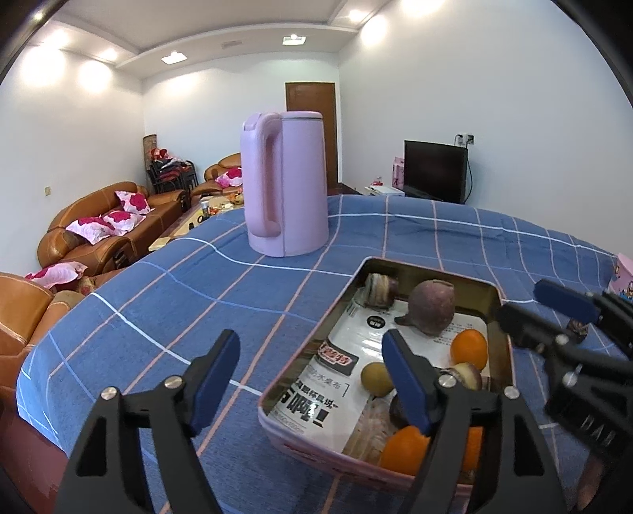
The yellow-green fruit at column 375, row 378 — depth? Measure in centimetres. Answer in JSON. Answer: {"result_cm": 15.1}
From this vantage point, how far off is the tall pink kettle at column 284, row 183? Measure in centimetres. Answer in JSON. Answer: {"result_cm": 31.2}
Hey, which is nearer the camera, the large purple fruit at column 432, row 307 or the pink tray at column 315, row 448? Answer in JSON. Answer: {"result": "pink tray"}
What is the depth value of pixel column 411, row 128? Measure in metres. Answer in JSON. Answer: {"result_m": 1.898}
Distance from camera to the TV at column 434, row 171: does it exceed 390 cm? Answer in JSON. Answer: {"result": false}
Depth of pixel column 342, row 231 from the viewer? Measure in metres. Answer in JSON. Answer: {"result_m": 0.431}
